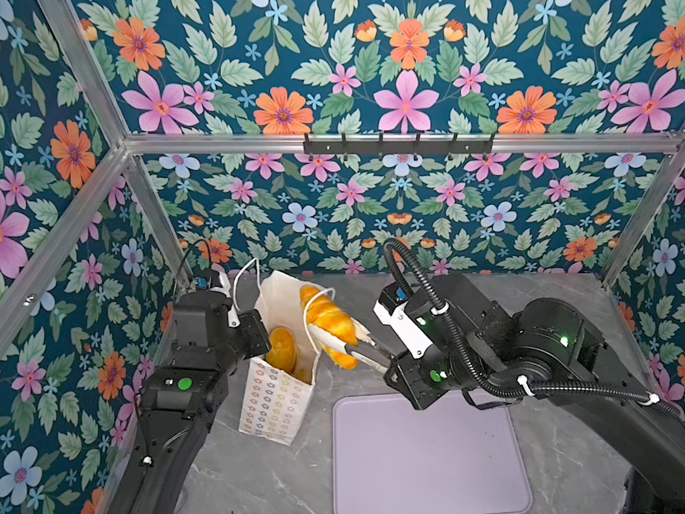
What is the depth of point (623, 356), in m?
1.068
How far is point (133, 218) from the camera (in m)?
1.037
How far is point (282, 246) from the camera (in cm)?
119.1
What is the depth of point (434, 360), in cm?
50.2
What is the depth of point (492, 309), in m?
0.436
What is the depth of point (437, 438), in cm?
92.8
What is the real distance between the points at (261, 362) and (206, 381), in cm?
19.4
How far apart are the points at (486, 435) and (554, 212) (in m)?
0.582
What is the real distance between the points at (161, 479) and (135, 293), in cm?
72.8
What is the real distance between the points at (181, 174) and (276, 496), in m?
0.747
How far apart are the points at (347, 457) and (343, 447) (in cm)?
2.4
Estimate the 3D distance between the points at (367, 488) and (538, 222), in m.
0.771
